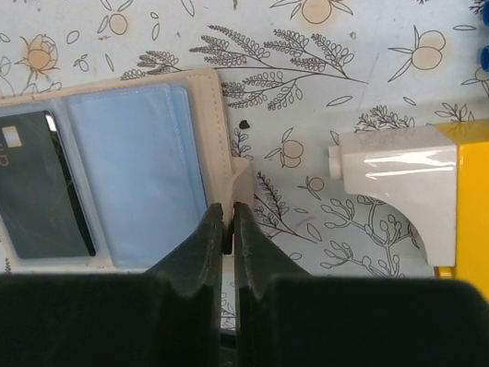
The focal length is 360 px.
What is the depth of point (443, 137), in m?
0.131
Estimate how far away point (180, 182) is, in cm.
17.7
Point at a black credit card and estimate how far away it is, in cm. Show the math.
Location: (17, 147)
Edge pixels: (7, 116), (52, 257)
Size in the image = sqrt((52 - 7)**2 + (257 - 116)**2) = 148 px
Physical size ~ 8.5 cm
Depth = focal length * physical size / size in the image = 360 * 8.5 / 148 = 20.7 cm
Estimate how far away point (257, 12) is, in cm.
15.1
